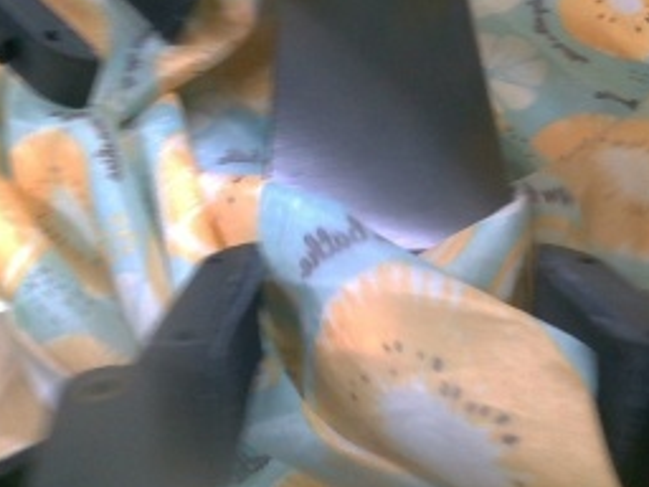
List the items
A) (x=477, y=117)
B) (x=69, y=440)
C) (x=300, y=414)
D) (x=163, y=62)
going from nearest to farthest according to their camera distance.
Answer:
(x=69, y=440), (x=300, y=414), (x=477, y=117), (x=163, y=62)

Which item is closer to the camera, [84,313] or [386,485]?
[386,485]

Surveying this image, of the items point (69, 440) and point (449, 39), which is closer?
point (69, 440)

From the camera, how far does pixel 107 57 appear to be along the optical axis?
0.543 feet

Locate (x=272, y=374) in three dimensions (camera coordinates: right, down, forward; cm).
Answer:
(-0.8, 2.1, 9.0)

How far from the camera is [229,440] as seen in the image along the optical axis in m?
0.08

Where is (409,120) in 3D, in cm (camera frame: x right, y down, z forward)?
(1.7, -2.5, 11.1)

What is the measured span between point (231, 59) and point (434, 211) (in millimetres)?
108

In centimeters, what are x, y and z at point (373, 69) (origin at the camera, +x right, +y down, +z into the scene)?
(1.1, -3.8, 12.2)

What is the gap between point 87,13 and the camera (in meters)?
0.17

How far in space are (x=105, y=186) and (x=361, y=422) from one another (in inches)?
3.86

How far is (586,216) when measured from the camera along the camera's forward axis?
0.14 metres

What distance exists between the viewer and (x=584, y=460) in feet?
0.21

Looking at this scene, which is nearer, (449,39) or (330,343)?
(330,343)

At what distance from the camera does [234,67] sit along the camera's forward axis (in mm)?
177

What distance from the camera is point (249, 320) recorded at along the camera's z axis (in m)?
0.08

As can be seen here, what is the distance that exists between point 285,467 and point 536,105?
0.13 metres

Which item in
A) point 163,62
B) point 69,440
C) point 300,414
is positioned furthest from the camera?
point 163,62

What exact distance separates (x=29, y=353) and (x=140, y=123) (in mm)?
74

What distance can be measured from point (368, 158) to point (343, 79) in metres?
0.03

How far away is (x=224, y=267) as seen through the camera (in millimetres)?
94

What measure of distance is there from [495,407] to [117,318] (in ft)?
0.28

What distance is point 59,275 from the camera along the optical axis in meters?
0.14
